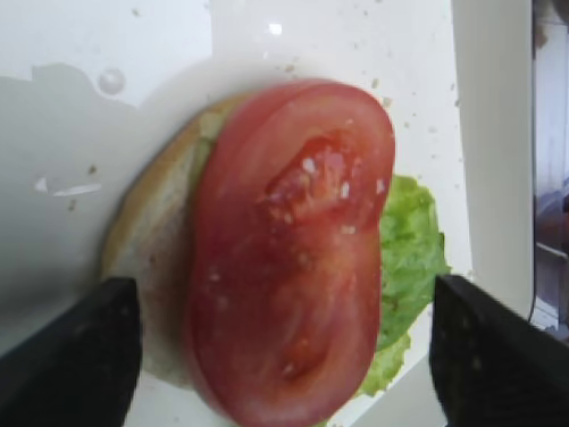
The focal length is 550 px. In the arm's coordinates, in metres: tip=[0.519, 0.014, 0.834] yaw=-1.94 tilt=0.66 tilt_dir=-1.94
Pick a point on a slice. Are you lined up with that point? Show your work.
Slice: pixel (289, 253)
Where the gripper would land, going straight down: (250, 288)
Error right in the picture ≈ 0.013 m
Error up in the picture ≈ 0.004 m
Picture right, in the arm's axes = (cos(yaw), sin(yaw)) = (cos(-1.94), sin(-1.94)) = (-0.361, -0.933)
Picture up, in the arm's axes = (-sin(yaw), cos(yaw)) = (0.933, -0.361)
Move = error right · picture right + error up · picture up = 0.013 · (-0.361, -0.933) + 0.004 · (0.933, -0.361) = (-0.001, -0.014) m
Target = tip + move = (0.519, 0.014) + (-0.001, -0.014) = (0.518, 0.000) m
Length of the move = √((-0.001)² + (-0.014)²) = 0.014 m
Lined up (within 0.02 m)? 0.014 < 0.02, so yes
